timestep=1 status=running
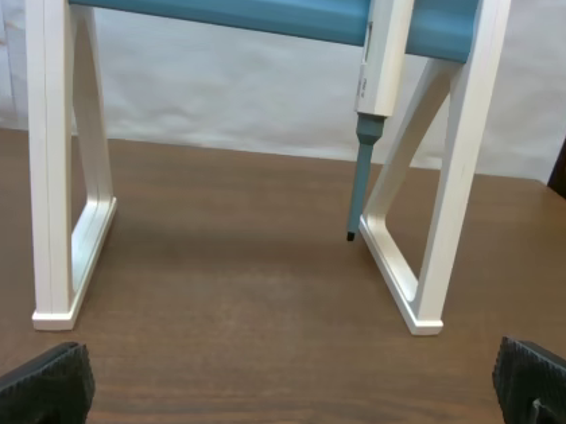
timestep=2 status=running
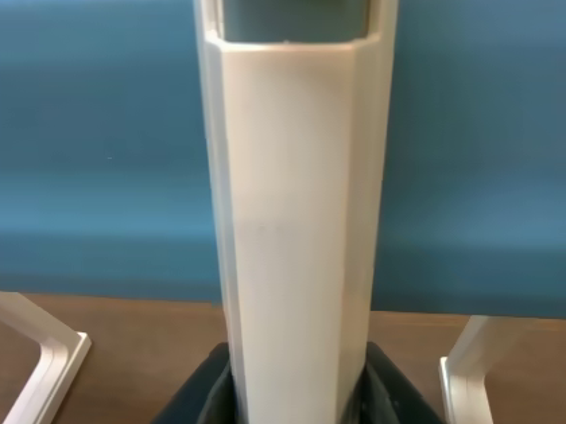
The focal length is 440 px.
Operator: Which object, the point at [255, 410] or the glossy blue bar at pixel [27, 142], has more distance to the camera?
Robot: The glossy blue bar at pixel [27, 142].
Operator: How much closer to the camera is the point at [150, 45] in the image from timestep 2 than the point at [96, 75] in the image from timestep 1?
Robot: 10.1 inches.
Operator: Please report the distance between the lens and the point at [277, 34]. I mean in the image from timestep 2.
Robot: Around 2.0 inches.
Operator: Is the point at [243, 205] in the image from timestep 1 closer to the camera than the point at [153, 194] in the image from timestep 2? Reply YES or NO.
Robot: NO.
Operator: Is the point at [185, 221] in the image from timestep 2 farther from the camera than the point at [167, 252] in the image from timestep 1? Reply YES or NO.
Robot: NO.
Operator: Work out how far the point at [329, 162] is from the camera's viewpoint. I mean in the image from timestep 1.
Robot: Around 25.7 inches.
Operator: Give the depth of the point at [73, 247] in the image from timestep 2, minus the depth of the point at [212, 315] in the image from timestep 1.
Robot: -9.5 inches.
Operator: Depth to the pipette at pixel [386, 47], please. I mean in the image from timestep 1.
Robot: Around 10.5 inches.
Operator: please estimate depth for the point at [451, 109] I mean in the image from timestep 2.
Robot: Around 3.2 inches.
